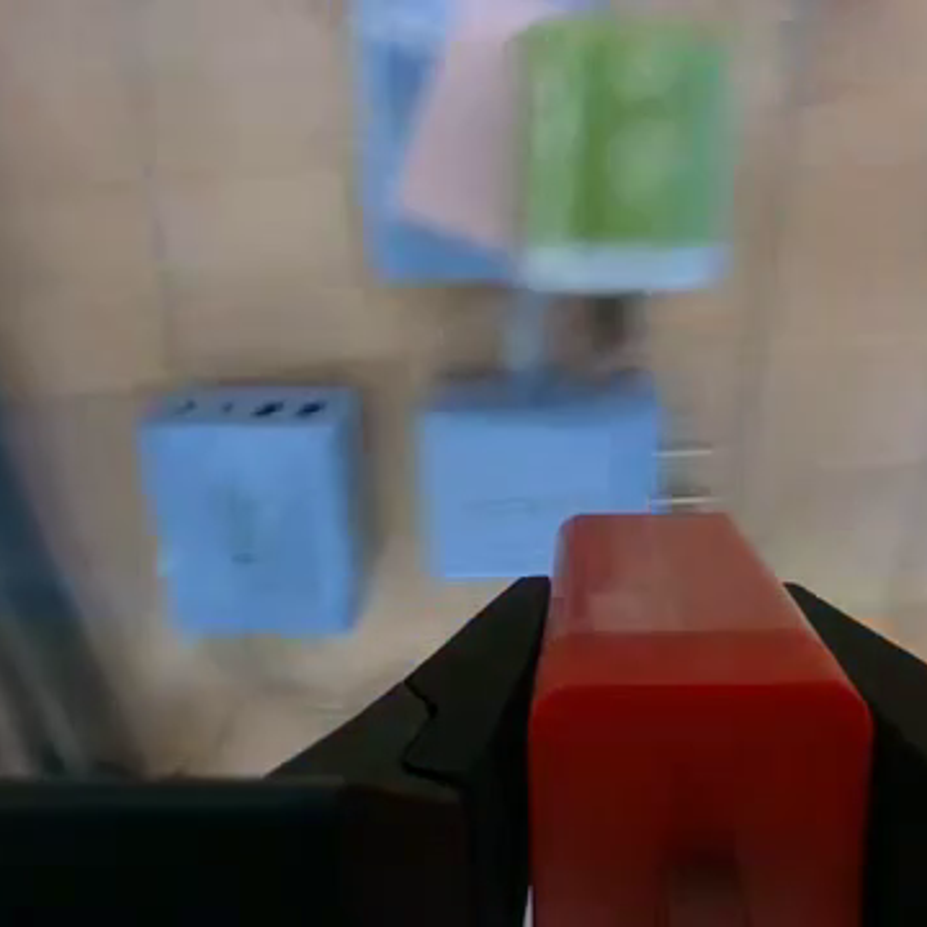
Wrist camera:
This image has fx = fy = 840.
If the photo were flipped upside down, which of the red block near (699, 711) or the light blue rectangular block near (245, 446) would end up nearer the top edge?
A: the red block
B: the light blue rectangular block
A
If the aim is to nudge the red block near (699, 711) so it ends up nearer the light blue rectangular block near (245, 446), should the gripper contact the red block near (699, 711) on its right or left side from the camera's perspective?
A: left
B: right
B
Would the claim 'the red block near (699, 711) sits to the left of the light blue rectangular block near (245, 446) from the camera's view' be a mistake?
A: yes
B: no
A
